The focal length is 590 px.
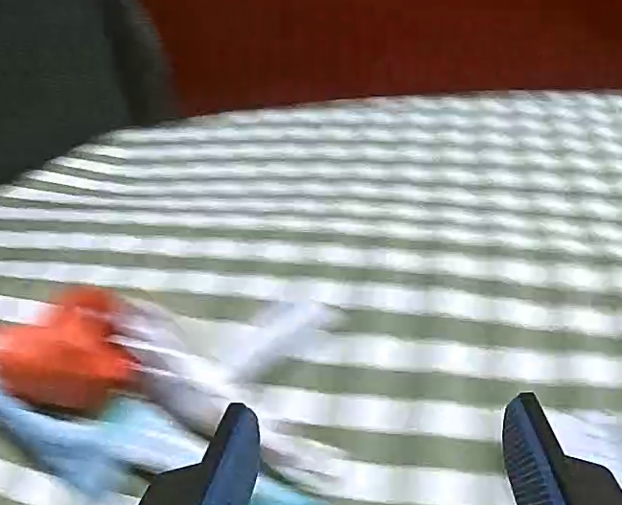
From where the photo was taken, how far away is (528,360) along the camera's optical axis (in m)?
0.22

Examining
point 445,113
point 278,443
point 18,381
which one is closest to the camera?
point 278,443

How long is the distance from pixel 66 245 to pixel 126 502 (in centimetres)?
16.9

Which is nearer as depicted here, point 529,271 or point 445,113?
point 529,271

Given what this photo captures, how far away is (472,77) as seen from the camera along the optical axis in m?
1.32

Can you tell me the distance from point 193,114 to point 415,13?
54.7 centimetres

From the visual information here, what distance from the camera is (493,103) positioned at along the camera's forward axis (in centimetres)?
45.2

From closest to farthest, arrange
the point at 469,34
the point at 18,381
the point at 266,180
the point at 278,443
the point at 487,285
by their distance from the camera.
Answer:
the point at 278,443 → the point at 18,381 → the point at 487,285 → the point at 266,180 → the point at 469,34

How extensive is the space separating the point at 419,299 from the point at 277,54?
1104 millimetres

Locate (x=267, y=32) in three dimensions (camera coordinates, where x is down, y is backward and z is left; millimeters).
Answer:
(-476, -1213, 101)

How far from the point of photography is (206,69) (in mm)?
1247

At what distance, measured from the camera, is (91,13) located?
3.681ft

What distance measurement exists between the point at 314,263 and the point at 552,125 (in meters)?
0.25

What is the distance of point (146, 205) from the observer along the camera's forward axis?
0.35 metres

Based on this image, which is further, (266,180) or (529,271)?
(266,180)

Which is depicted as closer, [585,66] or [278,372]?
[278,372]

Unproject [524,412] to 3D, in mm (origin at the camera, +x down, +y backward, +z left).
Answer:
(31, -105, -41)

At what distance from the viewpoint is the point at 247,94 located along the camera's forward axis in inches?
50.94

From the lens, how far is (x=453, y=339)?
231mm

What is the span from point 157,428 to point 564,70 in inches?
55.26

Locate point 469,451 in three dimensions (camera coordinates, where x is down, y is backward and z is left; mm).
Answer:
(69, -191, -54)

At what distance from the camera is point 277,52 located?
1.24 meters

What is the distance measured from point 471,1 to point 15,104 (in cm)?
104.7
